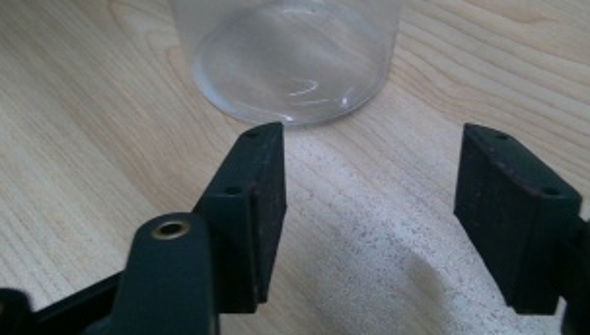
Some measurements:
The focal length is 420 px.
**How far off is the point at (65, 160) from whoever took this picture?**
14.4 cm

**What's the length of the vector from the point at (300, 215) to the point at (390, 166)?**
3.4 cm

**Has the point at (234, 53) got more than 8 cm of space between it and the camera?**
Yep

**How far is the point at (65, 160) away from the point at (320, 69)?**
8.7 cm

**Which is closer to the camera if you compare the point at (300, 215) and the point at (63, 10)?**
The point at (300, 215)

